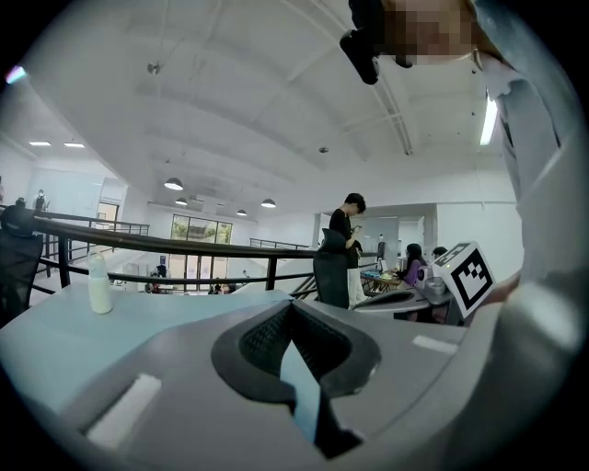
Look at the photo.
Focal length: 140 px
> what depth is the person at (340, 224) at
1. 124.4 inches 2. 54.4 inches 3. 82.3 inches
2. 54.4 inches
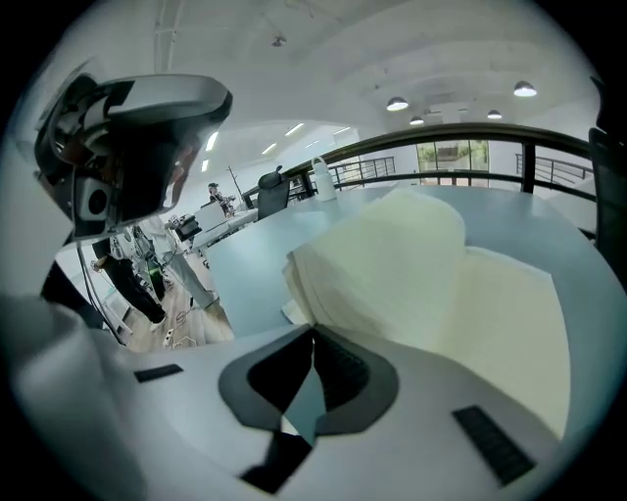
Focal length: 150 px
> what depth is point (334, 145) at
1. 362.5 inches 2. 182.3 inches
2. 182.3 inches
